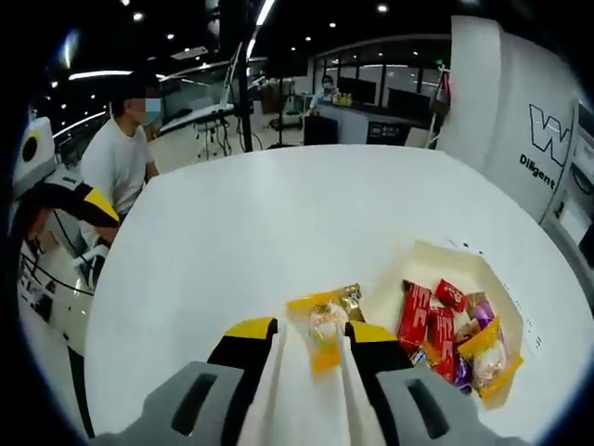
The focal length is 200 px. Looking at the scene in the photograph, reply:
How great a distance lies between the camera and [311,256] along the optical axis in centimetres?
23.1

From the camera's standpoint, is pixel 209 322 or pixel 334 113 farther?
pixel 334 113

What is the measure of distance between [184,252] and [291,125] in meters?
4.375

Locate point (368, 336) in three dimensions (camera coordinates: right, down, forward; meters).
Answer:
(0.030, 0.053, 0.086)

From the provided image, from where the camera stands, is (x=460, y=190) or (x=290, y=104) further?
(x=290, y=104)

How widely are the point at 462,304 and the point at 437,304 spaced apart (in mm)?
32

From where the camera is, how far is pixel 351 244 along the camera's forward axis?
9.78 inches

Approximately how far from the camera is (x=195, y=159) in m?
2.537

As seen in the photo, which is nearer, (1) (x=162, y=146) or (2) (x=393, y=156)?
(2) (x=393, y=156)

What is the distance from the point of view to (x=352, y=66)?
3397mm

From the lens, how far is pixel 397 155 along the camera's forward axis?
1.832 feet

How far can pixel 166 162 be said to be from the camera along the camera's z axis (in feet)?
8.391

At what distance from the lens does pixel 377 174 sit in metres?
0.423

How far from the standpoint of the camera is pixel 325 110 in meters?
2.273

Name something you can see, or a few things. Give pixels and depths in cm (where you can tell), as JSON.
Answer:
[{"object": "white shirt", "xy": [116, 163]}, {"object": "tall dark pole", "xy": [243, 85], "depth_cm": 60.3}, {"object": "white tabletop", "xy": [261, 223], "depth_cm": 27.5}]

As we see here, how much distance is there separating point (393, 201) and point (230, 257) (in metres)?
0.290

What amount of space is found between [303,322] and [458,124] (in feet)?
8.337

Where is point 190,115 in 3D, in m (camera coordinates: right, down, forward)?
(-0.478, -0.474, 0.583)
